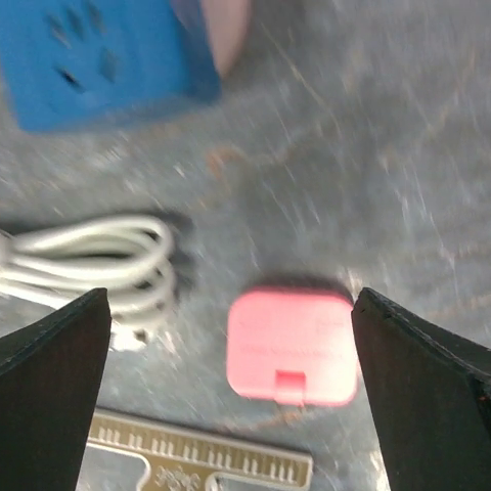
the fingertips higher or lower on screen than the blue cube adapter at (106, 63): lower
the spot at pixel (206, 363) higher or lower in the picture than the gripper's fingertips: lower
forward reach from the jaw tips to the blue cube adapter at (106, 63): 0.04 m
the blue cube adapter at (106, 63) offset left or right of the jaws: left by 0.04 m
